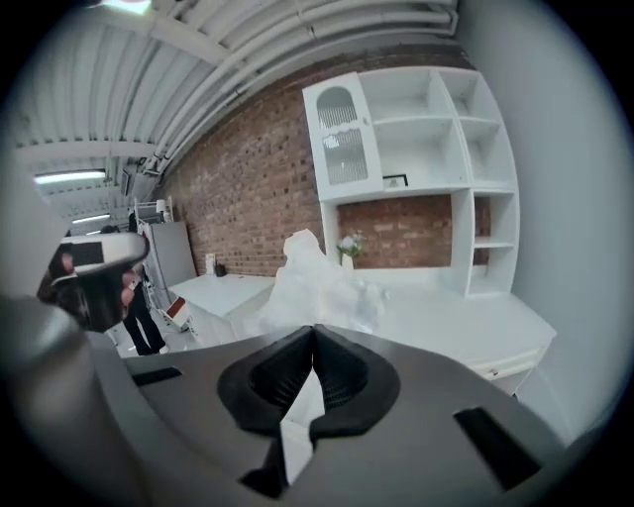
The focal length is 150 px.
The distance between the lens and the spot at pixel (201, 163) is 140.7 cm.
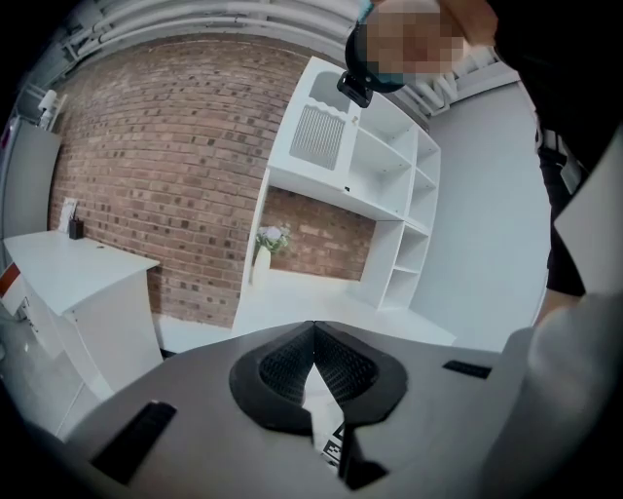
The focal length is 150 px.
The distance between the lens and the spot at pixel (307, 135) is 46.3 cm.
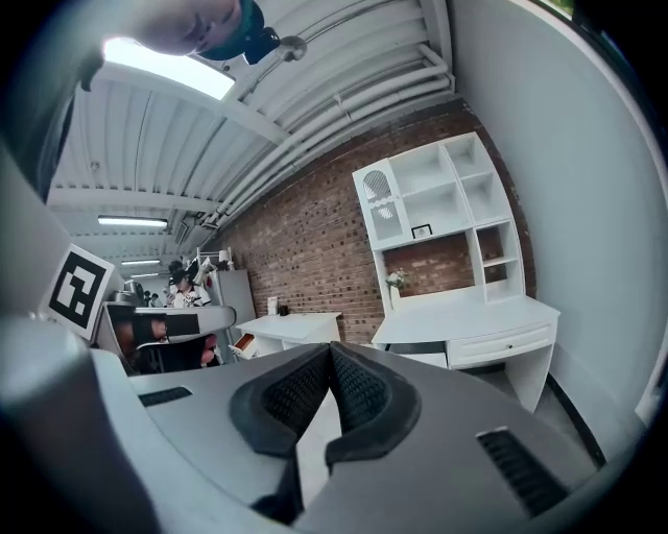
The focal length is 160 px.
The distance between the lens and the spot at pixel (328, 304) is 167.7 cm.
